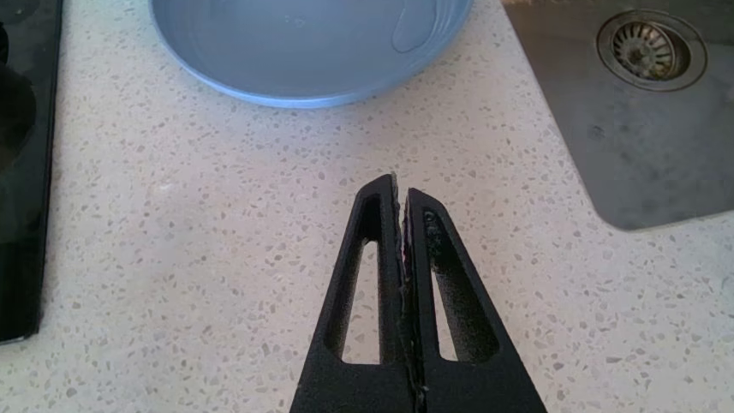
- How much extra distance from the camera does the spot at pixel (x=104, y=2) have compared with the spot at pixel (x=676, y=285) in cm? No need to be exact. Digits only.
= 11
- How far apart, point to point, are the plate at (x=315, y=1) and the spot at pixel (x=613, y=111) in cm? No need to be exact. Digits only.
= 37
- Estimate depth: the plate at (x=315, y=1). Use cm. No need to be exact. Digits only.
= 39
